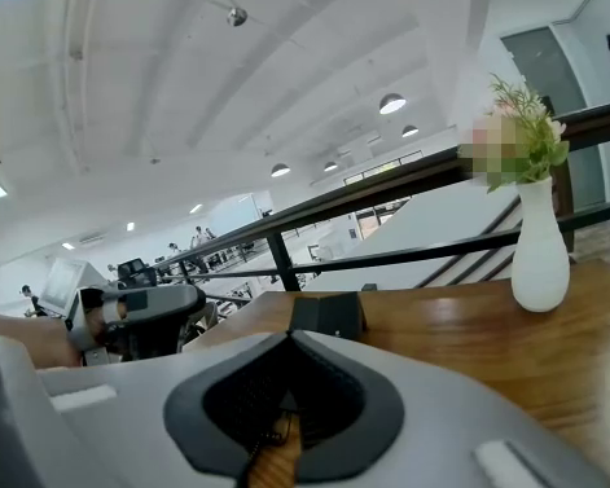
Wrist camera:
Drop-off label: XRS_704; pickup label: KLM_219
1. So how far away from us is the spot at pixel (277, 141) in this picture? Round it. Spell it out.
Five hundred six centimetres.
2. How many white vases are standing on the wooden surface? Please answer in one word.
One
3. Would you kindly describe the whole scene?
The view is tilted and shows a bright indoor space with a pale ceiling, hanging lamps and a dark railing. Beside the railing is a shiny brown wooden surface holding some decoration, and what looks like gym equipment is visible in the background. Part of the grey and black gripper fills the bottom of the view.
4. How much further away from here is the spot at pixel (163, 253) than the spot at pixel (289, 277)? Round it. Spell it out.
Three hundred forty-four centimetres.
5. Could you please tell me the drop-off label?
It is XRS_704.
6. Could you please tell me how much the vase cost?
I'm sorry, but the photo can't show what the vase cost.
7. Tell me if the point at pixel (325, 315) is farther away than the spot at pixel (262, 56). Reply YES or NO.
NO.
